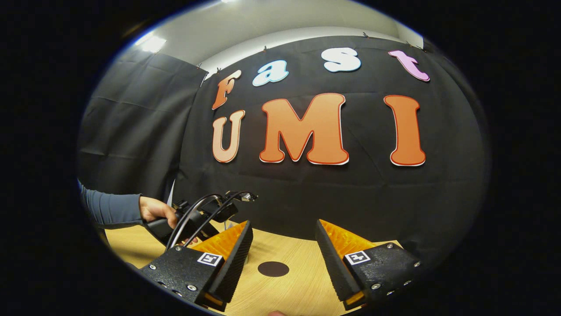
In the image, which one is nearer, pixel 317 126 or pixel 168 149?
pixel 317 126

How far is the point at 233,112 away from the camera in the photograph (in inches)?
28.68

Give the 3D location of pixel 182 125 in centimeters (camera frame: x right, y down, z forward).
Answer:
(-79.4, -33.2, 86.8)

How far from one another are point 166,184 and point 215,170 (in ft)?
1.60

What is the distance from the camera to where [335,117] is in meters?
0.45

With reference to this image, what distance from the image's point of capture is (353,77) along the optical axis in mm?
421

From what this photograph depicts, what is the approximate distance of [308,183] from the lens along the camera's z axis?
1.628 ft

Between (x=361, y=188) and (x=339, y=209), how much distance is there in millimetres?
111

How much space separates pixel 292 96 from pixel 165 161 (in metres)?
0.96

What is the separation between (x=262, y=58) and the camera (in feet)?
2.28

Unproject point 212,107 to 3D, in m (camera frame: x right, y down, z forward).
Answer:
(-0.512, -0.457, 0.869)

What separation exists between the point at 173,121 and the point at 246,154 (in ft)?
2.49

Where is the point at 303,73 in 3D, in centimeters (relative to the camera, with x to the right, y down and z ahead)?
(9.6, -47.9, 53.7)

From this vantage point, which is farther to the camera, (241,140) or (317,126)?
(241,140)

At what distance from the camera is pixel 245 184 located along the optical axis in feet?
2.08

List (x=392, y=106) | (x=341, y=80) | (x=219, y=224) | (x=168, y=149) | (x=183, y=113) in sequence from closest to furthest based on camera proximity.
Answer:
1. (x=392, y=106)
2. (x=341, y=80)
3. (x=219, y=224)
4. (x=168, y=149)
5. (x=183, y=113)

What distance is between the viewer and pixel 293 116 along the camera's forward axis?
530 mm

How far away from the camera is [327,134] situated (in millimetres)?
463

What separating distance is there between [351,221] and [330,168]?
233 mm

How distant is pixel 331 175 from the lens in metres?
0.46

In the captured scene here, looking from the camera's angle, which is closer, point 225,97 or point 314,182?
point 314,182

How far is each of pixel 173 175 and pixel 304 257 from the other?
3.394ft

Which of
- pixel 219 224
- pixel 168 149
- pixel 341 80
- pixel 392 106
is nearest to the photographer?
pixel 392 106
